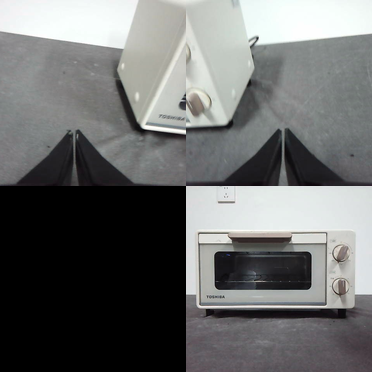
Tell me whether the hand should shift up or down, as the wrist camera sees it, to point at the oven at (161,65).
up

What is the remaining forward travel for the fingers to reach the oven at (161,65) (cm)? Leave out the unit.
12.7

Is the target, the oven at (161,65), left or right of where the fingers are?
right

